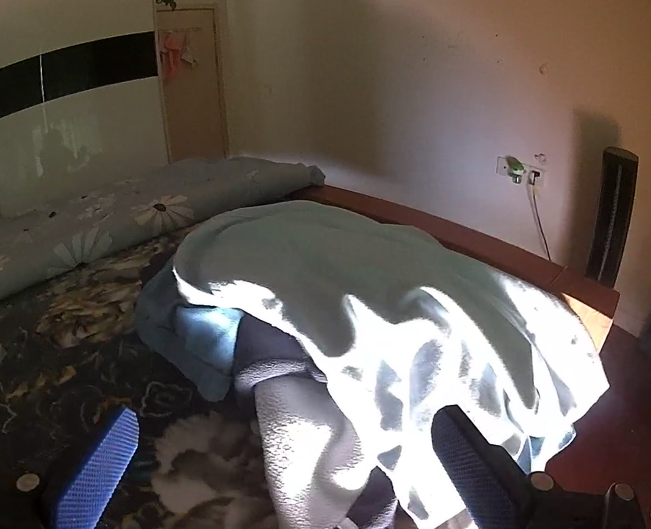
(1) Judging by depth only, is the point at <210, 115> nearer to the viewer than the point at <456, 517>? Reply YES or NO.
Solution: NO.
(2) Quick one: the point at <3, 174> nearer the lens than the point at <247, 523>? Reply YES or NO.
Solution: NO.
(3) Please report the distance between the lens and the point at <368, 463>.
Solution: 18.4 cm.
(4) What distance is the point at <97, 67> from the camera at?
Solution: 136.2 cm.
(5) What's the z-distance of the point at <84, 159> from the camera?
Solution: 149.5 cm.
